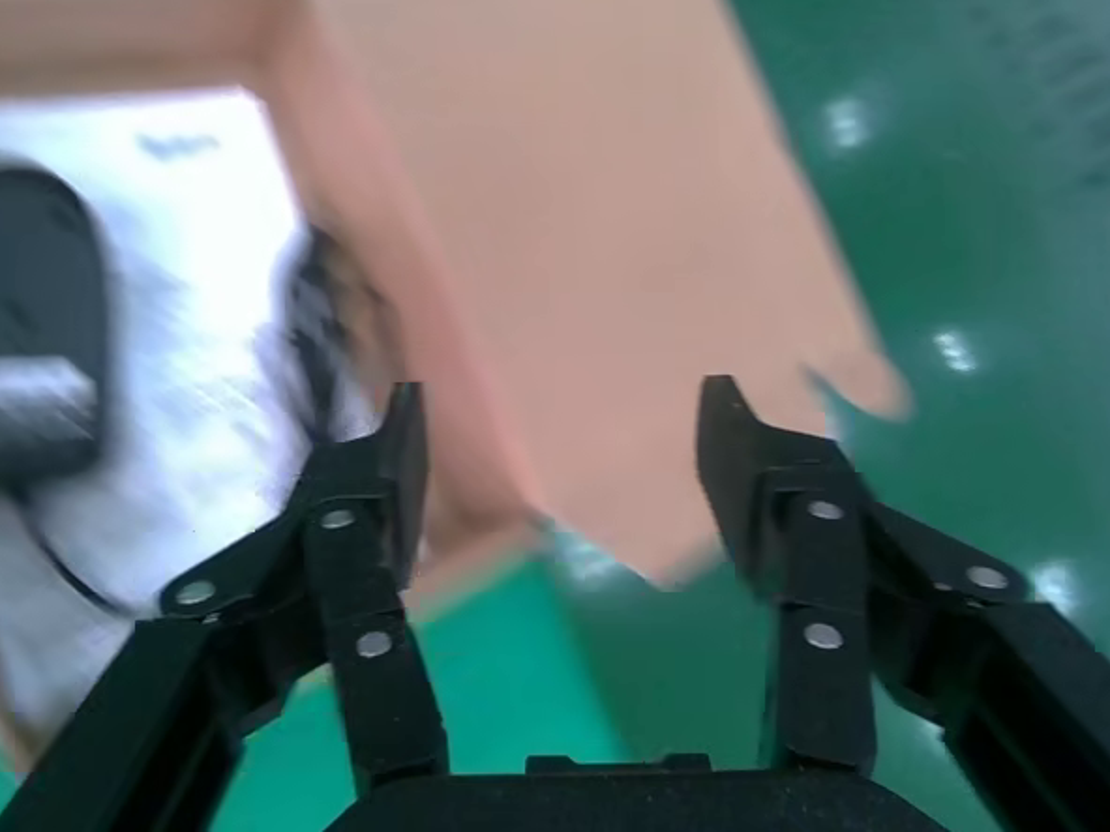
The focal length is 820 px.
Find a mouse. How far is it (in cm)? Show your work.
Location: (17, 347)
Edge pixels: (6, 167), (6, 491)
Apparent span = 491 - 167 = 324 px
True span ~ 11.3 cm
Distance from the camera = focal length * true span / apparent span = 820 * 11.3 / 324 = 28.6 cm
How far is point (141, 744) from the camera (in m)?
0.079
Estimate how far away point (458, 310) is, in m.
0.319
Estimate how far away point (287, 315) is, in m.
0.343
